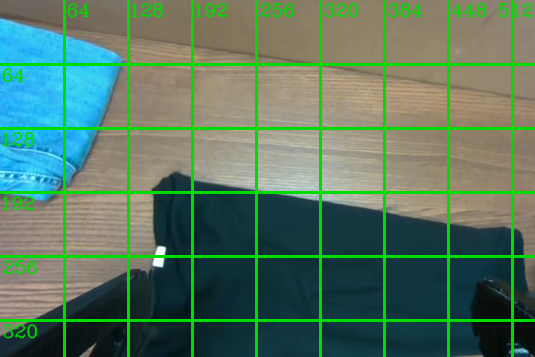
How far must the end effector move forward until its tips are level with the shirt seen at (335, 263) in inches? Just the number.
13
